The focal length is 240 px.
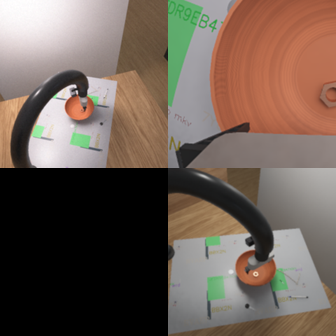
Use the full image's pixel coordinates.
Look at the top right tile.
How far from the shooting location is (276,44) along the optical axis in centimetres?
19.4

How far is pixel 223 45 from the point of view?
16.5 centimetres

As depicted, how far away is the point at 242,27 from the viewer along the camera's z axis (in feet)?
0.559

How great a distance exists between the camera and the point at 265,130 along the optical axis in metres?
0.194

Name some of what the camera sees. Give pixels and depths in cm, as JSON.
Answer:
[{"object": "nut", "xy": [335, 101], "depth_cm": 18.8}]

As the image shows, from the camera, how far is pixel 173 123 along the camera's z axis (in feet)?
0.838
